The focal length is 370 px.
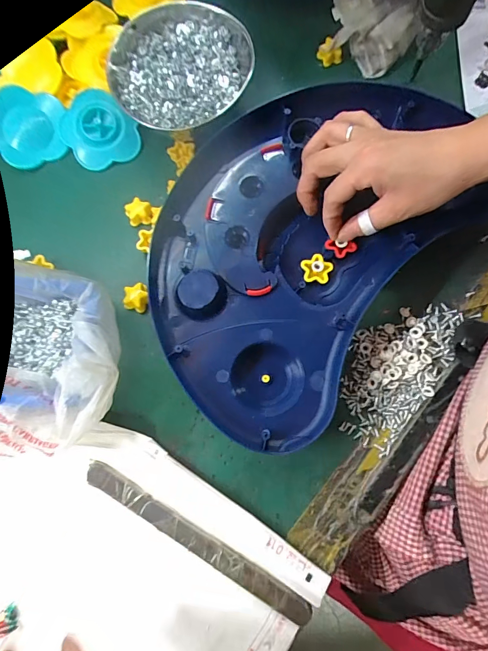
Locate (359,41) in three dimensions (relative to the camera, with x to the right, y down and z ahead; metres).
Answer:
(0.119, -0.292, 0.382)

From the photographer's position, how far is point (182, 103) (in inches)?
13.37

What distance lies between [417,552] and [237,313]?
9.19 inches

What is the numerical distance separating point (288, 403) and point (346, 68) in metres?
0.36

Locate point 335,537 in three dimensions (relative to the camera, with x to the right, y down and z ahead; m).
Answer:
(0.073, 0.169, 0.295)

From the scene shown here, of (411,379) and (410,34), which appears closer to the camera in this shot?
(411,379)

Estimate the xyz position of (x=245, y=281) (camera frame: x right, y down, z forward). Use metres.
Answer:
(0.001, -0.037, 0.308)

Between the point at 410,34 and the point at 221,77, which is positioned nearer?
the point at 221,77

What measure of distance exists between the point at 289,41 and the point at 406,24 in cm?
13.1

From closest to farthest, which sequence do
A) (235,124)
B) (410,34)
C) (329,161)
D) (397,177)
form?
(397,177) → (329,161) → (235,124) → (410,34)

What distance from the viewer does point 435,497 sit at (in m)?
0.30

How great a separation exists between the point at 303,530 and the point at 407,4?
50.8cm

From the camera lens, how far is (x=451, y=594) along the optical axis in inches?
10.56

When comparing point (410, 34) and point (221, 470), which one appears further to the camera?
point (410, 34)

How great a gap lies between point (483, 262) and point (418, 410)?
0.16 metres

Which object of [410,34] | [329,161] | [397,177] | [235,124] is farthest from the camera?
[410,34]

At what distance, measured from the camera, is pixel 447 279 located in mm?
348

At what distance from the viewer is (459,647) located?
12.46 inches

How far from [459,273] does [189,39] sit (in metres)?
0.33

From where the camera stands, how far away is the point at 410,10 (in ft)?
1.24

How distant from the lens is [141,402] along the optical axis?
32.5 cm

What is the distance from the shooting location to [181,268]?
0.32 metres

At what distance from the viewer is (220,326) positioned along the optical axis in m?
0.30
